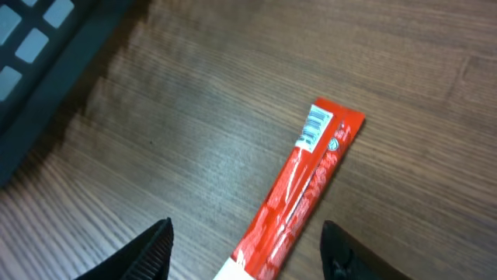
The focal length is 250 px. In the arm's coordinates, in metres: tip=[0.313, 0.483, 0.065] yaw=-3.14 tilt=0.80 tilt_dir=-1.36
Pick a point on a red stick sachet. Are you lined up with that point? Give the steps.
Red stick sachet: pixel (334, 123)
Where the gripper would land if lowered straight down: (268, 232)
Offset right in the image ≈ 0.046 m
Offset up in the image ≈ 0.069 m
Image right, in the arm's axes = (cos(yaw), sin(yaw)) = (cos(-3.14), sin(-3.14)) = (-1.000, -0.002)
Image up, in the arm's axes = (-sin(yaw), cos(yaw)) = (0.002, -1.000)
Move = offset right × image right + offset up × image up = 0.046 × (-1.000, -0.002) + 0.069 × (0.002, -1.000) = (-0.046, -0.069) m
Goal = tip + move = (0.313, 0.483) + (-0.046, -0.069) = (0.267, 0.414) m
Distance to move = √((-0.046)² + (-0.069)²) = 0.083 m
Lined up (within 0.02 m)? 0.083 ≥ 0.02, so no
